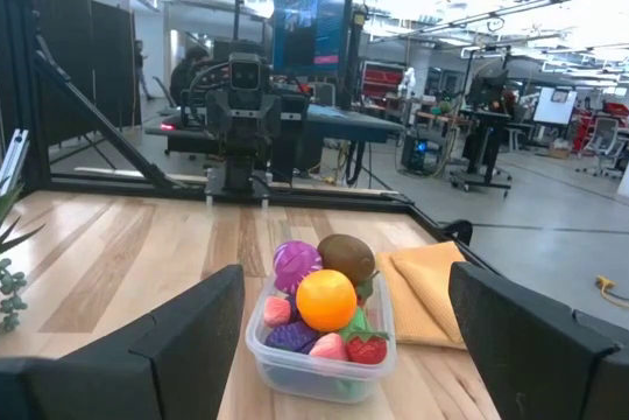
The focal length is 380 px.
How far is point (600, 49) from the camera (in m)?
5.159
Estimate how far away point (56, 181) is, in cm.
69.0
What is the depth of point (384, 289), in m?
0.388
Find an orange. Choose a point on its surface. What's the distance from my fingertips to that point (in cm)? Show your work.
Where the fingertips would meet: pixel (349, 277), depth ≈ 10.9 cm
Orange: pixel (325, 295), depth ≈ 32.0 cm
Forward = object depth - fingertip depth = 32.0 - 10.9 = 21.1 cm
Right of the fingertips ≈ 0.0 cm
Down from the fingertips ≈ 5.1 cm
Total distance = sqrt(forward^2 + right^2 + down^2) = sqrt(21.1^2 + 0.0^2 + 5.1^2) = 21.7 cm
